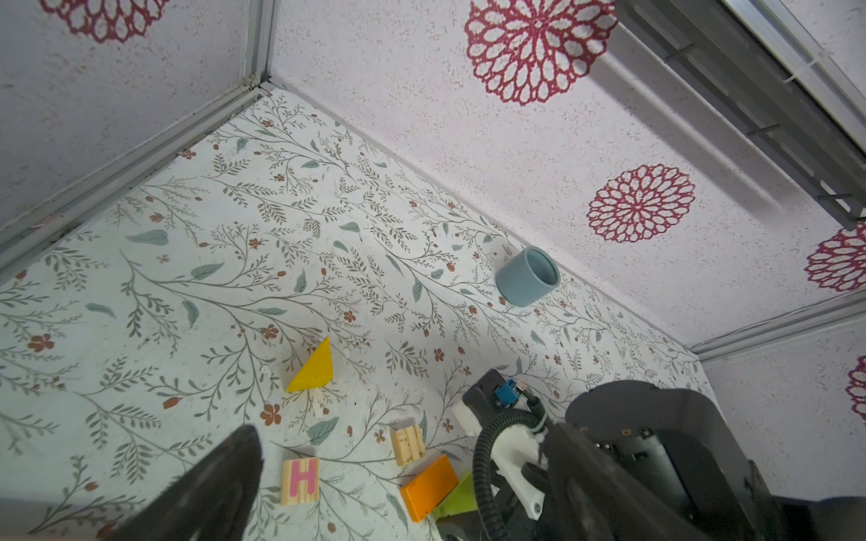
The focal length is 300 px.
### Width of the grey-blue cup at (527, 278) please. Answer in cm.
10.1 cm

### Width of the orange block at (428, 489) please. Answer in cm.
3.2 cm

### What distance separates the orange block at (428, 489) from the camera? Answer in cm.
29.8 cm

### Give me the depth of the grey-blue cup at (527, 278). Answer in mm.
478 mm

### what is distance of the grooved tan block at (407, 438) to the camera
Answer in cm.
31.4 cm

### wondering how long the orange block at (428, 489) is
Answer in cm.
5.9 cm

